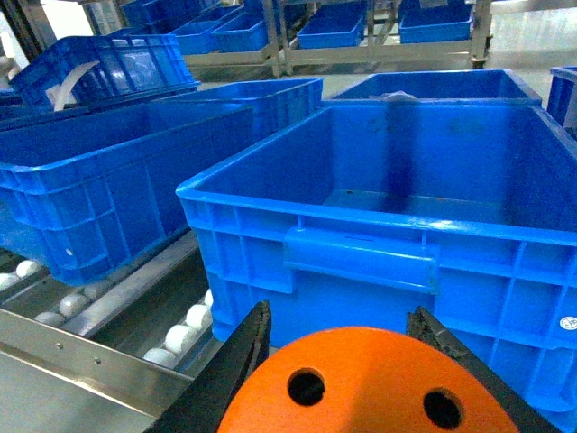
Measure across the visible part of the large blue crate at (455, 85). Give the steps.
True size ~ 38.6 cm
Edges: (357, 83), (530, 87)
Size in pixels = sqrt((530 - 357)**2 + (87 - 83)**2) = 173 px
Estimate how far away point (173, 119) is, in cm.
84.5
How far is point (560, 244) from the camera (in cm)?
20.0
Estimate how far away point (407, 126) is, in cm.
61.0
